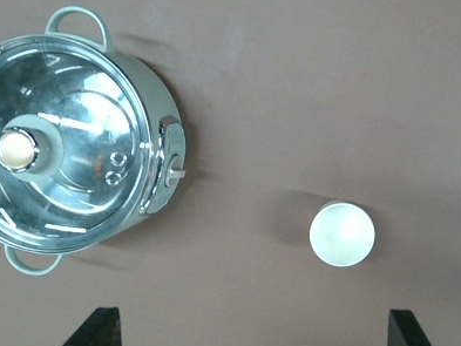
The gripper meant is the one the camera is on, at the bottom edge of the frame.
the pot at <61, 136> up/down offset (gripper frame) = Up 6 centimeters.
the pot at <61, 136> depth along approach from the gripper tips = 31 centimeters.
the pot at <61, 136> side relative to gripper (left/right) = Left.
